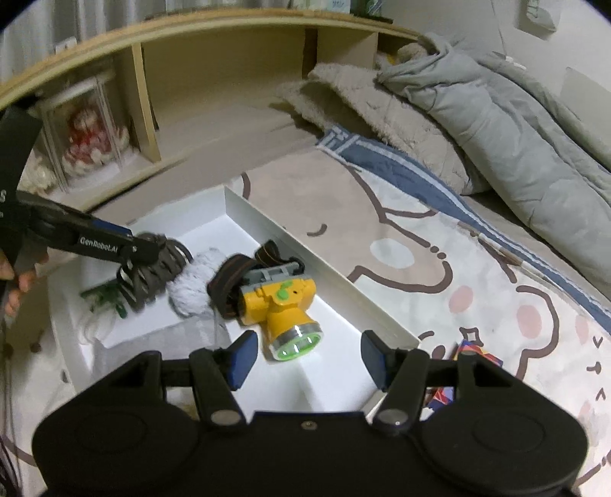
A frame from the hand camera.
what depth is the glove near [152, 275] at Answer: 25.2cm
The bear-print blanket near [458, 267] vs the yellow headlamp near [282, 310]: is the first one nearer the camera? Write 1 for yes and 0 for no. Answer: 0
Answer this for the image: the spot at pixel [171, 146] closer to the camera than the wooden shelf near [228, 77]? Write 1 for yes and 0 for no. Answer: 1
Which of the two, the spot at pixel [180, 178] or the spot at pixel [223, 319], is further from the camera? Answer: The spot at pixel [180, 178]
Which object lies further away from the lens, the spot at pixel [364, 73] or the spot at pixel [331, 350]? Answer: The spot at pixel [364, 73]
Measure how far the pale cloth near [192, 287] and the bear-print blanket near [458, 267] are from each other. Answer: 33.0cm
